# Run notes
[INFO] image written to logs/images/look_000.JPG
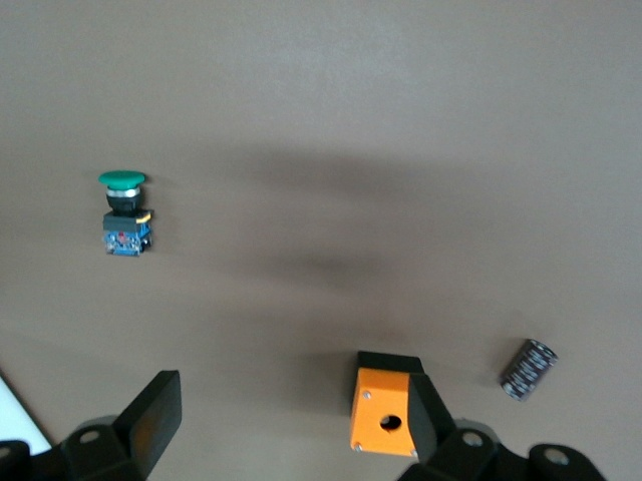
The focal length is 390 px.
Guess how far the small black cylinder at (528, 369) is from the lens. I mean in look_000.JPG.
About 40.7 centimeters
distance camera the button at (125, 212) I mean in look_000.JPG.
About 36.7 centimeters
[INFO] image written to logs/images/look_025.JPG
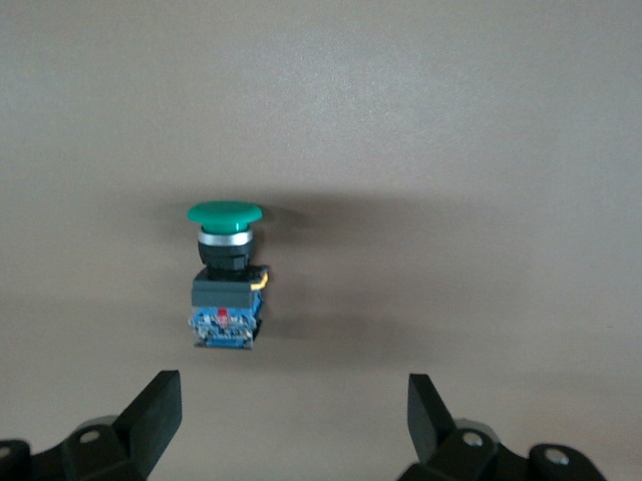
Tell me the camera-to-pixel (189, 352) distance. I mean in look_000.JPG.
About 44.3 centimeters
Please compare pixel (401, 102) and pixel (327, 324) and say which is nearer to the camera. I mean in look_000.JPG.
Pixel (401, 102)
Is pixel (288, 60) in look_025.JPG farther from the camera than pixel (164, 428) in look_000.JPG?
Yes
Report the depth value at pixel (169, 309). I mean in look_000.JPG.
About 42.5 centimeters
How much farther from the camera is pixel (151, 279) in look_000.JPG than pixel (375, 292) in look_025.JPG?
18.1 centimeters
